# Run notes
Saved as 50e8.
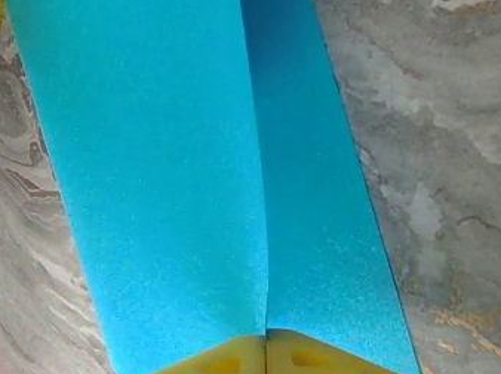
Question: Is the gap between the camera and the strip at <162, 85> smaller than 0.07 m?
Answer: No.

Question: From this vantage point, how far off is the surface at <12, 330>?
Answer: About 0.272 m.

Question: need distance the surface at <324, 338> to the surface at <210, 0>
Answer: About 0.068 m.

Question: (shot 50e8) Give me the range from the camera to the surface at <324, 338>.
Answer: About 0.117 m.

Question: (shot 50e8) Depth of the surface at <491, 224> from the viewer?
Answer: About 0.084 m.

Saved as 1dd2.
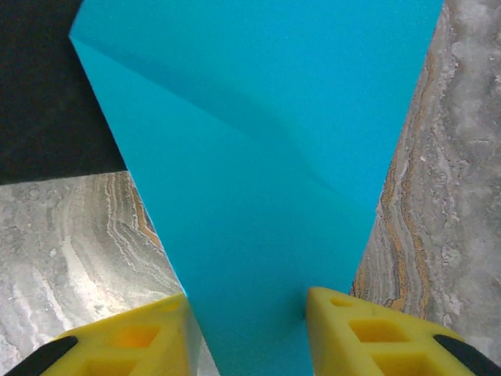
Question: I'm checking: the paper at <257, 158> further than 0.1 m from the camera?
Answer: No.

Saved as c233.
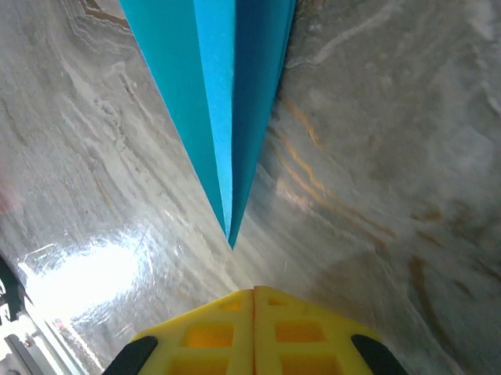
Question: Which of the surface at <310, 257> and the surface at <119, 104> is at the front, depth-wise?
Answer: The surface at <310, 257>.

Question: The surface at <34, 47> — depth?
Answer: About 0.144 m.

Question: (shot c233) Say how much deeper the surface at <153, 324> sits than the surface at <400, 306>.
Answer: About 0.077 m.

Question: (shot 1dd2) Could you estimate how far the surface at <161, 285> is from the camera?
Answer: About 0.109 m.

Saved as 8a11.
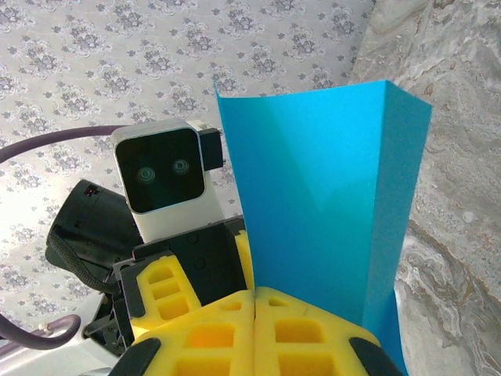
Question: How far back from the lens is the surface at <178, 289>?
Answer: About 0.127 m.

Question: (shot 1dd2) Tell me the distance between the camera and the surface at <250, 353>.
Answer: About 0.093 m.

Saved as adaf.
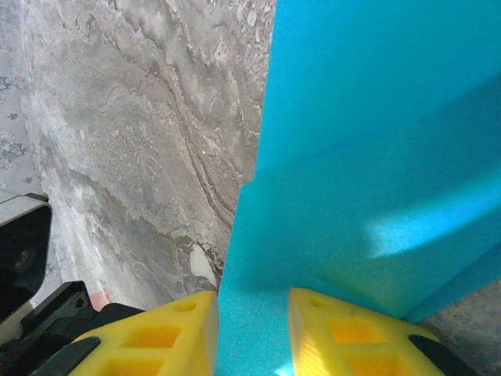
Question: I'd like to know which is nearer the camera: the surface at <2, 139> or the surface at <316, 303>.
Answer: The surface at <316, 303>.

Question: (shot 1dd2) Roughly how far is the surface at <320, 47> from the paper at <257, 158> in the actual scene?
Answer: About 0.035 m.

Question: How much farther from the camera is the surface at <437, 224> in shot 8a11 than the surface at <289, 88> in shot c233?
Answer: 0.228 m.

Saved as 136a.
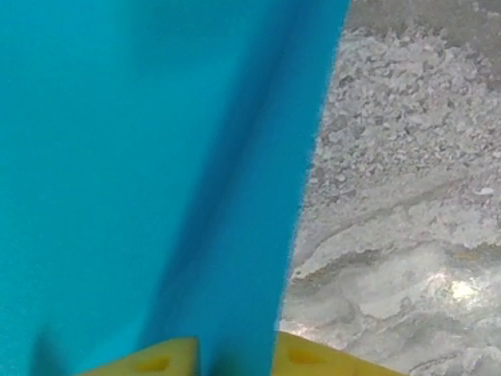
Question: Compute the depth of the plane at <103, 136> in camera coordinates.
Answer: About 0.101 m.

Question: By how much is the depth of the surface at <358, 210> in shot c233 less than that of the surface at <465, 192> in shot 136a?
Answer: 0.057 m.

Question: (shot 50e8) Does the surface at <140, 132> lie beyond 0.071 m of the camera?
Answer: Yes.

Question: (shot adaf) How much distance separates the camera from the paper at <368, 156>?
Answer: About 0.062 m.

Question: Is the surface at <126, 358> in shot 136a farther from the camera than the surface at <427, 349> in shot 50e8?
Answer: No.

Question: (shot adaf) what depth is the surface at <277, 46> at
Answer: About 0.074 m.

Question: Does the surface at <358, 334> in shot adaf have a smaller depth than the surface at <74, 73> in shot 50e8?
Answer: Yes.

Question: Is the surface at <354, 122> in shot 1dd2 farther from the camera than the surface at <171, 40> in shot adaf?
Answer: No.

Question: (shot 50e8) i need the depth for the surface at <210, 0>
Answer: About 0.101 m.

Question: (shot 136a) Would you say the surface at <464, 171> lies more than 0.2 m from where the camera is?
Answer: No.

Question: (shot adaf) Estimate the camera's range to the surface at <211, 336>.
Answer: About 0.080 m.

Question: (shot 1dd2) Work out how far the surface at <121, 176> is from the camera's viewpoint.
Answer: About 0.116 m.

